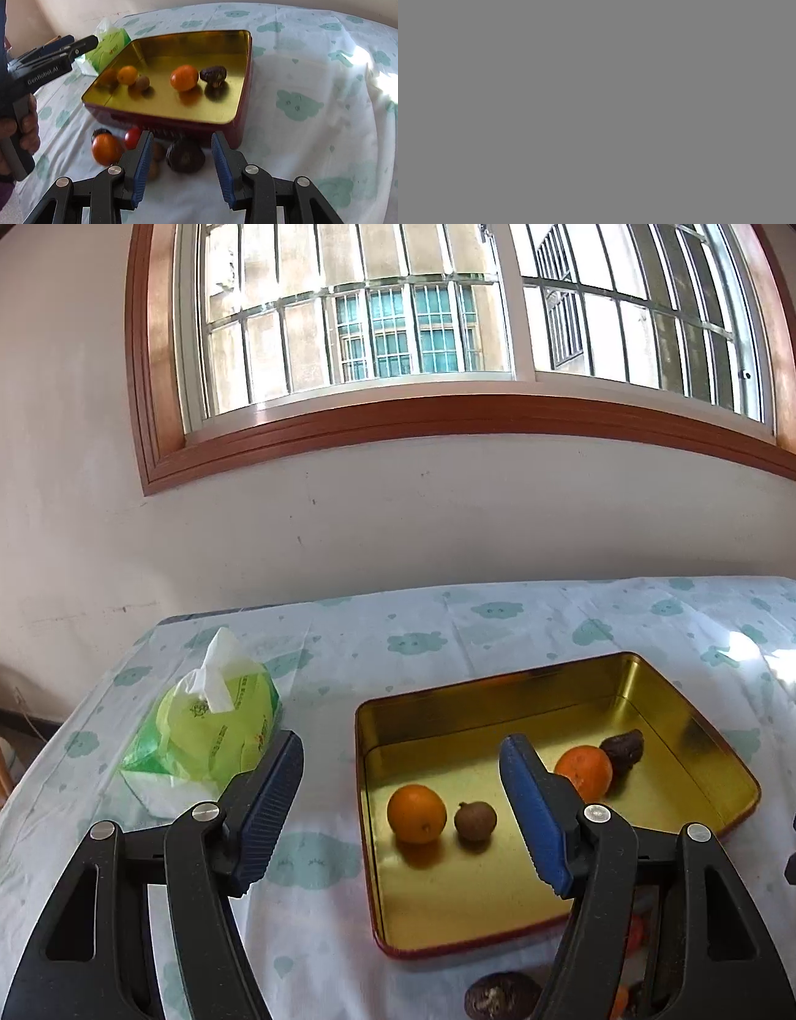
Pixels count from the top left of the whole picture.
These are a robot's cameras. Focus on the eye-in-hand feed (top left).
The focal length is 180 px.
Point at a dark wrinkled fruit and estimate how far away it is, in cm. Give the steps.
Position in the image: (185, 156)
Opposite edges: (170, 168), (199, 145)
Apparent size = sqrt((199 - 170)**2 + (168 - 145)**2) = 37 px
Physical size ~ 3.6 cm
Distance = focal length * physical size / apparent size = 180 * 3.6 / 37 = 17.5 cm
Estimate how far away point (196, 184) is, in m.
0.163
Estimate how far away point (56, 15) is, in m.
1.637
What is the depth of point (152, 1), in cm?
80.9
